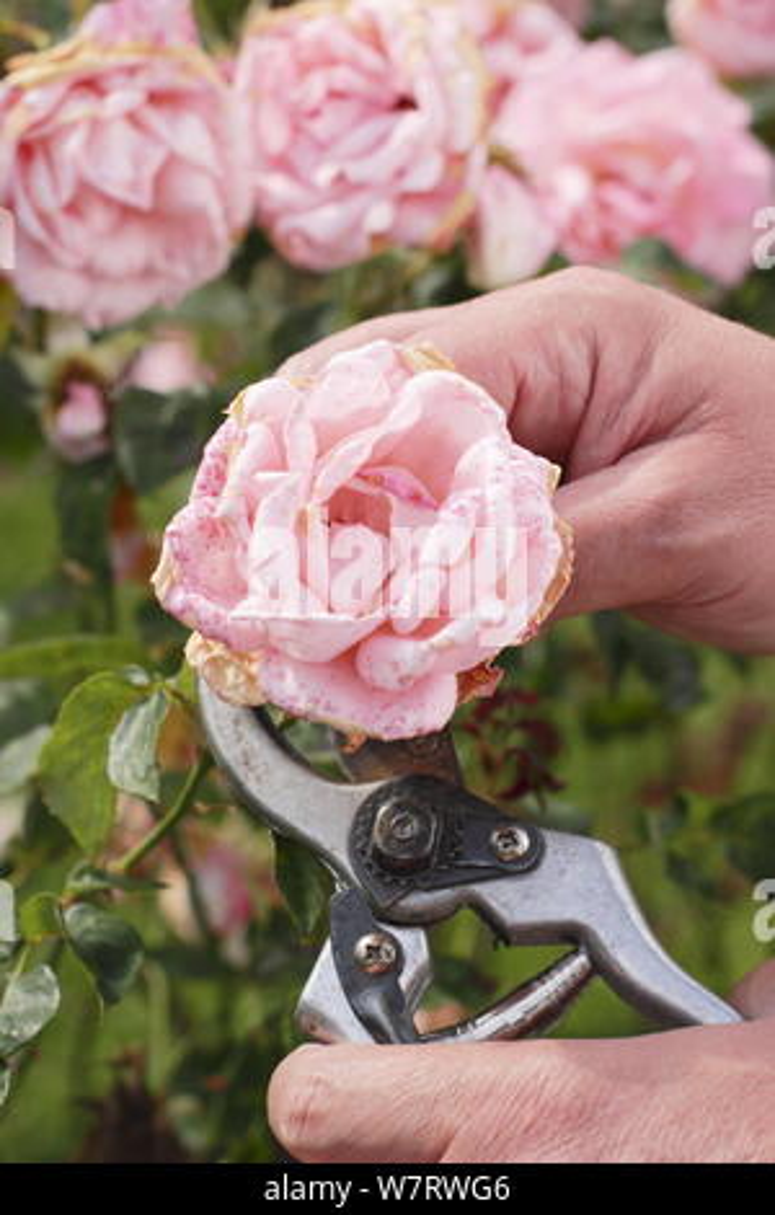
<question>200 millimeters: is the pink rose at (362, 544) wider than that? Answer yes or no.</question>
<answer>no</answer>
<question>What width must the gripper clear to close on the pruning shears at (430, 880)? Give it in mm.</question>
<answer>55</answer>
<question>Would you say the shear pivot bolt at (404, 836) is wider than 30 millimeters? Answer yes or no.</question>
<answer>no</answer>
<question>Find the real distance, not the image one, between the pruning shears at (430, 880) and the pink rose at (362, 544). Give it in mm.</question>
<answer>92</answer>
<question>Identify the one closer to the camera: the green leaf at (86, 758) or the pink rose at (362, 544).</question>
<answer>pink rose</answer>
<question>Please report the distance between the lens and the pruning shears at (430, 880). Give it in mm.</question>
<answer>640</answer>
